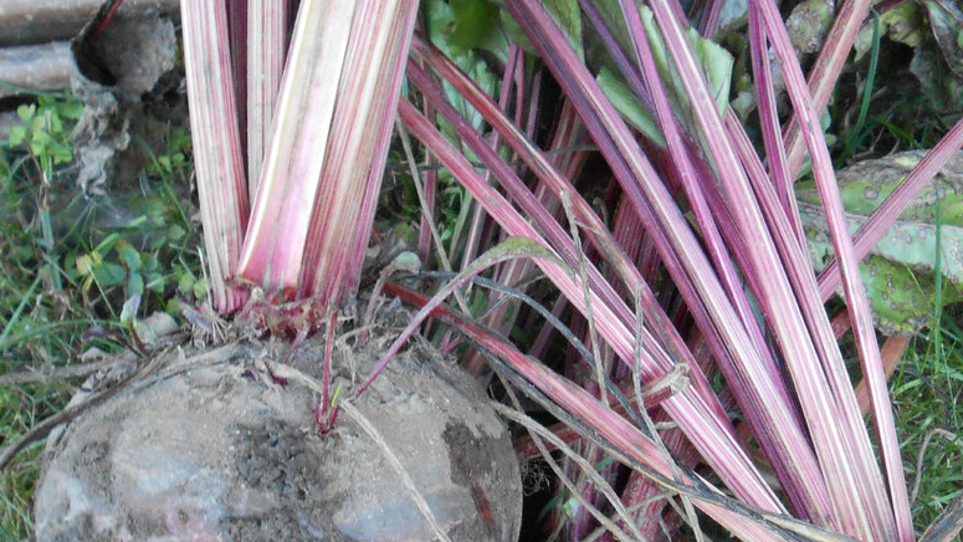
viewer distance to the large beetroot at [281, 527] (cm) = 29.6
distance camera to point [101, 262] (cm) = 44.7
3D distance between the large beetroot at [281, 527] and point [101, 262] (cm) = 19.3
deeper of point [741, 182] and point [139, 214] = point [139, 214]
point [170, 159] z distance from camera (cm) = 46.4
